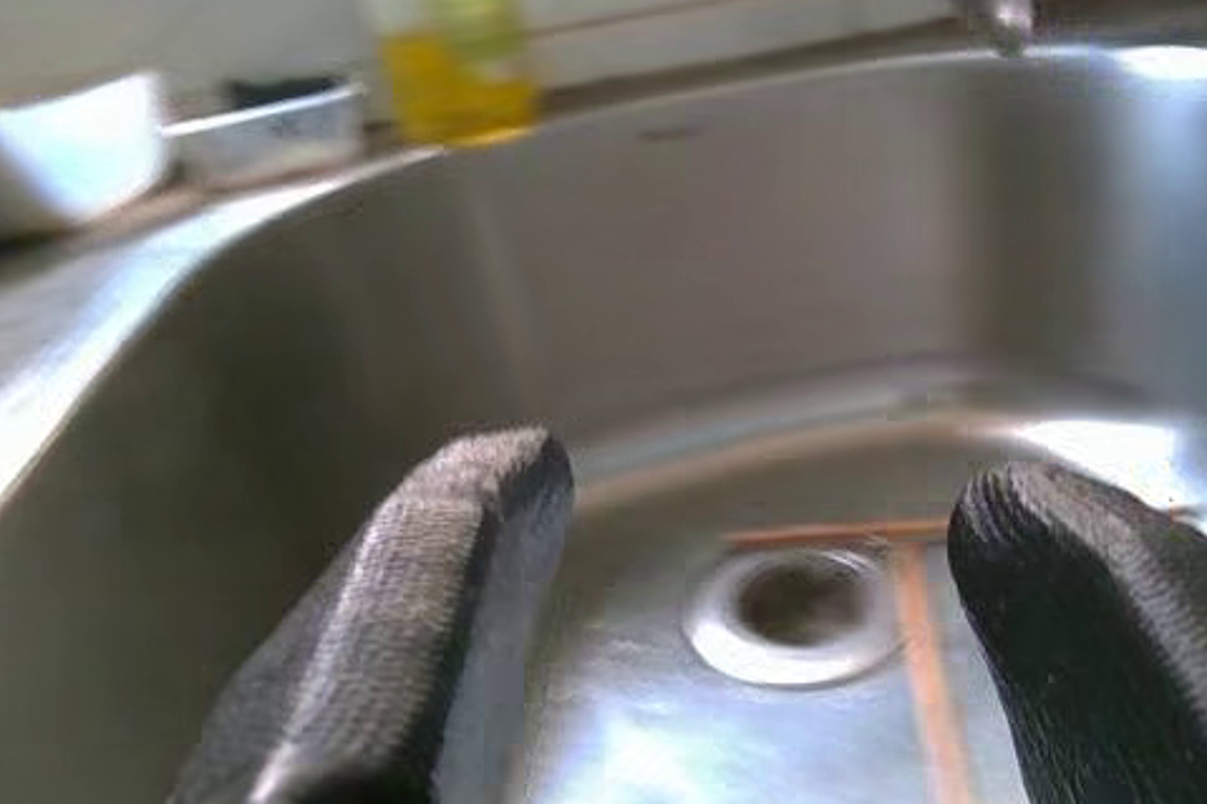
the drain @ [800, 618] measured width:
92mm
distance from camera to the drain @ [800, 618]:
452mm
